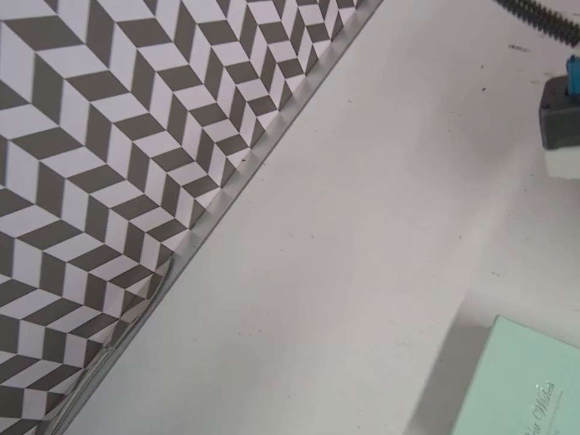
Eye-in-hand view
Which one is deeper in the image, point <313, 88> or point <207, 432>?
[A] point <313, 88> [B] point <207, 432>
[A] point <313, 88>
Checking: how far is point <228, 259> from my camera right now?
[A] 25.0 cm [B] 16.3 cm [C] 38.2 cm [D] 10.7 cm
[C] 38.2 cm
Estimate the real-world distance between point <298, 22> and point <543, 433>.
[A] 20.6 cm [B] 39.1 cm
[B] 39.1 cm
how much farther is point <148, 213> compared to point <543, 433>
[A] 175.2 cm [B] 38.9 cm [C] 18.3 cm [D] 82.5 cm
[C] 18.3 cm
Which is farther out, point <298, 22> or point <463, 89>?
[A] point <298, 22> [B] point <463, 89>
[A] point <298, 22>
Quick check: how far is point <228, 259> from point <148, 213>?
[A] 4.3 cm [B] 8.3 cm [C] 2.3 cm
[B] 8.3 cm
